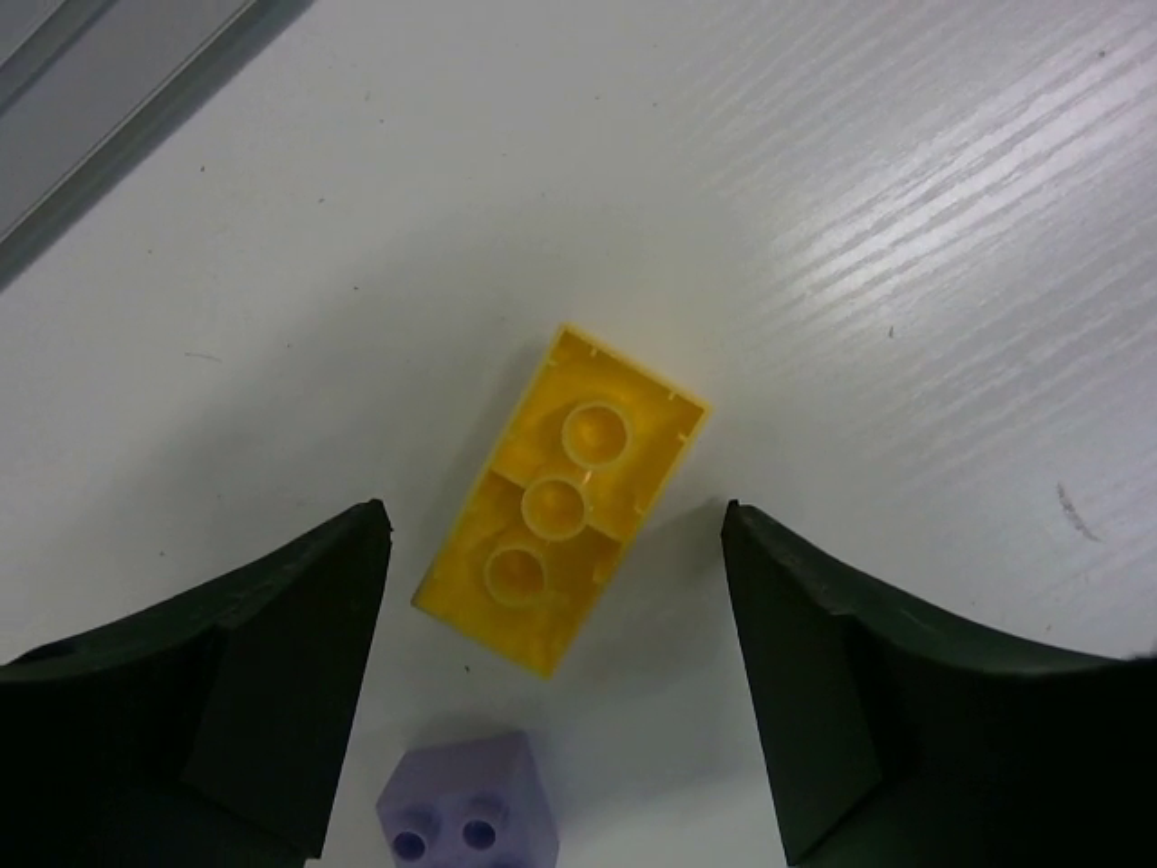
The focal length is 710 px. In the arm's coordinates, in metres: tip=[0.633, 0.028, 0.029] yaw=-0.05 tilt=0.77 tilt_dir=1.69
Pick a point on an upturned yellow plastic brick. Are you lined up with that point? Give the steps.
Upturned yellow plastic brick: pixel (555, 498)
Spot straight below the gripper: (553, 523)
Error right in the image ≈ 0.003 m
Error up in the image ≈ 0.008 m
Image right, in the arm's axes = (cos(yaw), sin(yaw)) = (cos(-0.05), sin(-0.05)) = (0.999, -0.050)
Image up, in the arm's axes = (-sin(yaw), cos(yaw)) = (0.050, 0.999)
Move = error right × image right + error up × image up = 0.003 × (0.999, -0.050) + 0.008 × (0.050, 0.999) = (0.003, 0.008) m
Target = tip + move = (0.633, 0.028) + (0.003, 0.008) = (0.636, 0.036) m
Distance to move = √(0.003² + 0.008²) = 0.009 m
Lined up (within 0.02 m)? 0.009 < 0.02, so yes
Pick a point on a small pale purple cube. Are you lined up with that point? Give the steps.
Small pale purple cube: pixel (467, 805)
Spot straight below the gripper: (553, 523)
Error right in the image ≈ -0.017 m
Error up in the image ≈ -0.059 m
Image right, in the arm's axes = (cos(yaw), sin(yaw)) = (cos(-0.05), sin(-0.05)) = (0.999, -0.050)
Image up, in the arm's axes = (-sin(yaw), cos(yaw)) = (0.050, 0.999)
Move = error right × image right + error up × image up = -0.017 × (0.999, -0.050) + (-0.059) × (0.050, 0.999) = (-0.020, -0.058) m
Target = tip + move = (0.633, 0.028) + (-0.020, -0.058) = (0.613, -0.030) m
Distance to move = √((-0.020)² + (-0.058)²) = 0.061 m
Lined up (within 0.02 m)? 0.061 ≥ 0.02, so no
